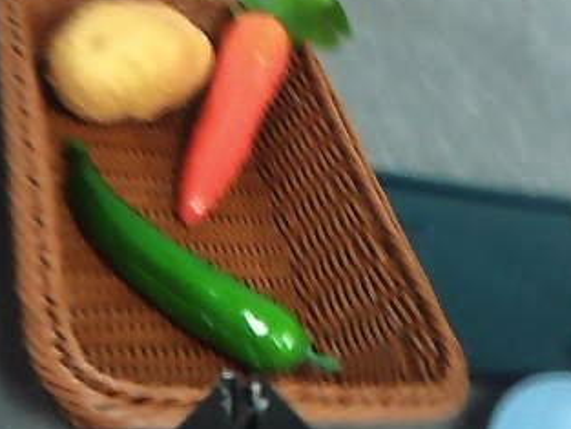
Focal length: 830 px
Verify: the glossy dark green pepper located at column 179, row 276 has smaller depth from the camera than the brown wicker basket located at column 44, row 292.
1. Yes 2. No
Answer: 2
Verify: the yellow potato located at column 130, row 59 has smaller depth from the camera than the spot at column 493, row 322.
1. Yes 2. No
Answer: 1
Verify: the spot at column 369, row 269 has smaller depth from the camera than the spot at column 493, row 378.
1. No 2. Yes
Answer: 2
